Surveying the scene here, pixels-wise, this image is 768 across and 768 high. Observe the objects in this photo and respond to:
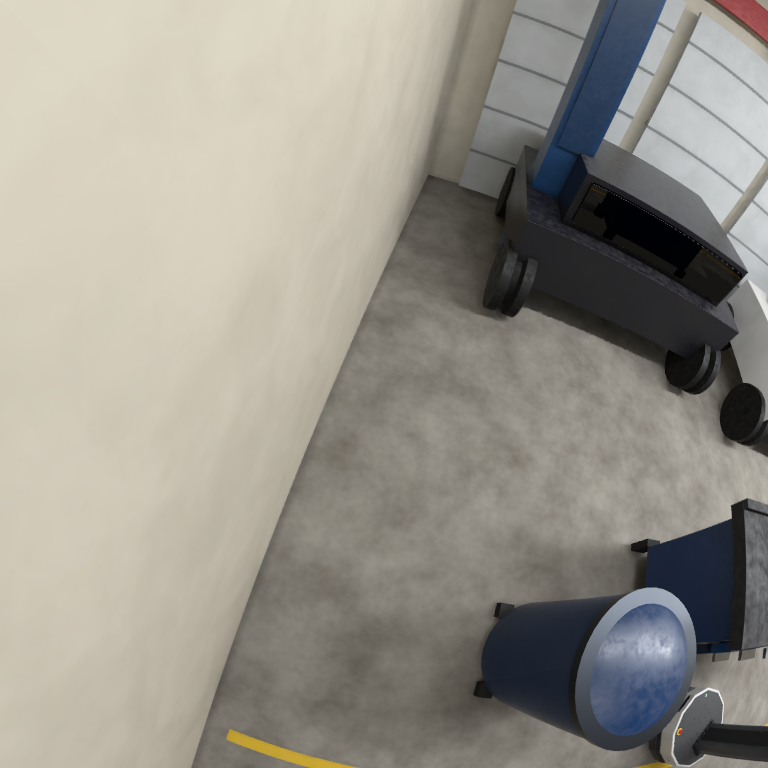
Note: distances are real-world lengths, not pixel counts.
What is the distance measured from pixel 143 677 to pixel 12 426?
2.490 feet

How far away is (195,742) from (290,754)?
452 millimetres

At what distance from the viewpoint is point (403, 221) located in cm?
303.3

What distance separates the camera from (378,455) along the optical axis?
208.1 cm

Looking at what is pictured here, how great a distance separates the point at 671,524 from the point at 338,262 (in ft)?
8.95

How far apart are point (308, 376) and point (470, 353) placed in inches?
53.14

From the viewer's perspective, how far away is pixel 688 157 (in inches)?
95.91

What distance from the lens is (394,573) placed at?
5.781 feet

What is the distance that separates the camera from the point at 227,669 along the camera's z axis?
1375 mm

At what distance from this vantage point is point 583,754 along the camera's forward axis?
124.7 cm

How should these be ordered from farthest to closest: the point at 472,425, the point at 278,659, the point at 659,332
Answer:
the point at 659,332 → the point at 472,425 → the point at 278,659

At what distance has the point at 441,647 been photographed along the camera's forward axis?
5.202 ft

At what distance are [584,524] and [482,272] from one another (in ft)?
6.79

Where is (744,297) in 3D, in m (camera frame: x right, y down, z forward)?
(3.705, -0.889, 2.662)

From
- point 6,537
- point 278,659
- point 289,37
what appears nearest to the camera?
point 6,537

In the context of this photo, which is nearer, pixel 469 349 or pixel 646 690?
pixel 646 690

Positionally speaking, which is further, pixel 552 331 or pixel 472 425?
pixel 552 331

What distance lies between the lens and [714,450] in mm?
2472

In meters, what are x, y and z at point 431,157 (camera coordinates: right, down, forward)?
(0.486, -2.317, 3.461)

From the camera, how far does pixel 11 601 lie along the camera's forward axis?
24.1cm

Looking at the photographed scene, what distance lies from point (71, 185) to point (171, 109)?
0.518 feet

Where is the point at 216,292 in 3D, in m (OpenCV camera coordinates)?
(-0.287, -0.157, 0.606)

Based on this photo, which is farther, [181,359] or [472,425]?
[472,425]
